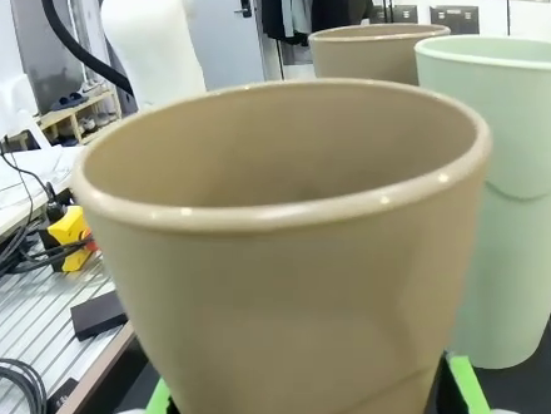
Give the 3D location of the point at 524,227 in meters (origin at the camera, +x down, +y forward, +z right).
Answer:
(0.007, 0.162, 0.101)

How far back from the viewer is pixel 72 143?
2.951 metres

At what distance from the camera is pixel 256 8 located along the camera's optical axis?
369.1cm

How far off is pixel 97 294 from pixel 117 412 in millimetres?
410

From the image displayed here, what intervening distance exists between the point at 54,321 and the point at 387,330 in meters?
0.595

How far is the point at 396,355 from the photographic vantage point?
0.071 metres

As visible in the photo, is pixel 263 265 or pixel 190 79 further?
pixel 190 79

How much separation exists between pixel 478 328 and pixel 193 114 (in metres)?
0.171

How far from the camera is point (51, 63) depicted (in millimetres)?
2976

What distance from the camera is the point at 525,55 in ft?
0.634

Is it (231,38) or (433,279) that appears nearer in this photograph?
(433,279)

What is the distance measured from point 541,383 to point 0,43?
126.7 cm

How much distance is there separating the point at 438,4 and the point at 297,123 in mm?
4016

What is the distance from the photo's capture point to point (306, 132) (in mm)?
117

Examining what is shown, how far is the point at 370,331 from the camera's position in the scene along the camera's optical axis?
0.065 metres

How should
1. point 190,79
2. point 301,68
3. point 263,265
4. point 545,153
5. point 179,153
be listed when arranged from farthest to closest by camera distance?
point 301,68
point 190,79
point 545,153
point 179,153
point 263,265

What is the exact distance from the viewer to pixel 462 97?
0.151m

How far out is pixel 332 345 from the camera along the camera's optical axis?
0.065 m

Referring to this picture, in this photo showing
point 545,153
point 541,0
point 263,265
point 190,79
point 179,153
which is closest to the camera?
point 263,265

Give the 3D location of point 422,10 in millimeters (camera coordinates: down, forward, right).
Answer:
(-1735, 3524, 1262)

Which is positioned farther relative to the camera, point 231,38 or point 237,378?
point 231,38

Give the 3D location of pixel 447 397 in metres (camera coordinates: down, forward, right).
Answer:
(0.056, 0.119, 0.051)

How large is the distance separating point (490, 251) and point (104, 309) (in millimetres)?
489
